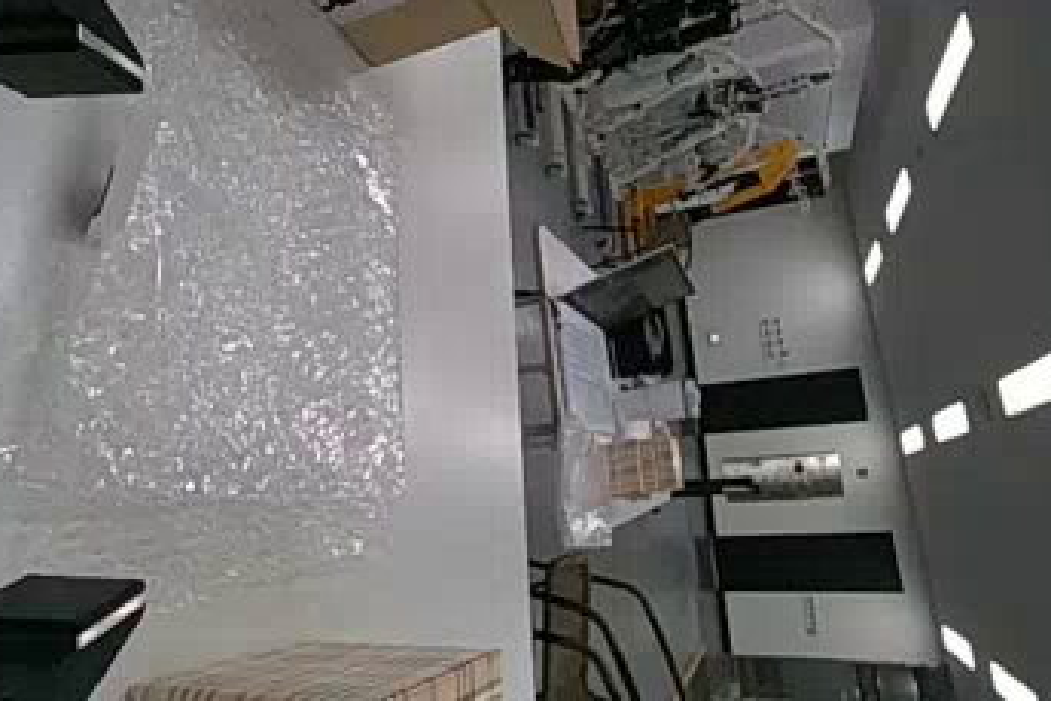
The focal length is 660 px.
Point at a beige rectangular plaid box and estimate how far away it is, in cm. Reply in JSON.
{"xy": [424, 668], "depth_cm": 24.3}
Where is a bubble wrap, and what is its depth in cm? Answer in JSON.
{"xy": [205, 455], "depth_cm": 27.6}
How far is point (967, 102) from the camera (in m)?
4.828
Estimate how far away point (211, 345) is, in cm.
28.5
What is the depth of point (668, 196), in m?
6.621
